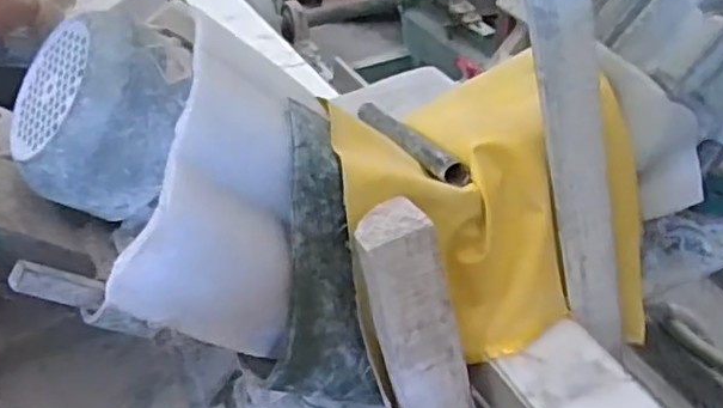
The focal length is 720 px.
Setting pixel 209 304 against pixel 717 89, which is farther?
pixel 717 89

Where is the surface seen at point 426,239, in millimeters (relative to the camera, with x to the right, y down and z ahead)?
(54, 31, 602)

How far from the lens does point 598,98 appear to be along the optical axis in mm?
679

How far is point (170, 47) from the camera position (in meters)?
0.557

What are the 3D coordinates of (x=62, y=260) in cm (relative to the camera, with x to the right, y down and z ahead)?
(-23.4, 4.5, 55.9)

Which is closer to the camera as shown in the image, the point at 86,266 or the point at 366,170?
the point at 86,266

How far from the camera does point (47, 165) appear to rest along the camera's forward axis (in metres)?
0.520

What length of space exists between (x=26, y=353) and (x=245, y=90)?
45.7cm

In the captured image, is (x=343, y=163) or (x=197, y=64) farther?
(x=343, y=163)

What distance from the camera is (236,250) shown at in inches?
21.32

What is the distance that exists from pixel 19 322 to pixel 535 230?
56.7 cm

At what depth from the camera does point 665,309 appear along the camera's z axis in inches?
58.99

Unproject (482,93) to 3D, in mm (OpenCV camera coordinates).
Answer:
(131, -118, 798)

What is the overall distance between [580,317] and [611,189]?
14.0 cm

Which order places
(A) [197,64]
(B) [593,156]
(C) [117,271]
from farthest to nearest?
(B) [593,156] > (A) [197,64] > (C) [117,271]

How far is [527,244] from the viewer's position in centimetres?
69.5

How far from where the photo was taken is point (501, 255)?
2.284 ft

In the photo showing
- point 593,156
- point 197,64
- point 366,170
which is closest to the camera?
point 197,64

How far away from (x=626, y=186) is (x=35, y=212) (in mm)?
557

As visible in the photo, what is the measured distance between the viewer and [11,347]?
2.611 feet

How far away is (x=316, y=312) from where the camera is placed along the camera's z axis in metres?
0.609

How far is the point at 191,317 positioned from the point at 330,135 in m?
0.217

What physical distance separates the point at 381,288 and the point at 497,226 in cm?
15.2
